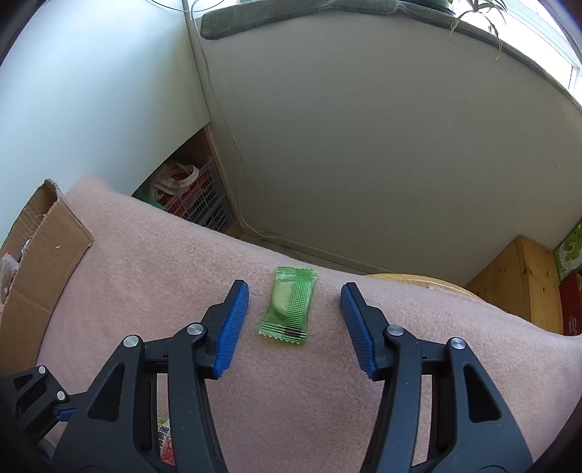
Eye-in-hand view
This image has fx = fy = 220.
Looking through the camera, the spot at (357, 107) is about 38 centimeters away.
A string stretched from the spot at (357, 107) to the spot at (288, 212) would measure 40 centimeters.
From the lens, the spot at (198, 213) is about 71 centimeters away.
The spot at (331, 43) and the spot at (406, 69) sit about 14 centimeters from each other.
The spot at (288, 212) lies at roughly 70 centimeters from the camera.
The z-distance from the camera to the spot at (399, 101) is 33 centimeters.
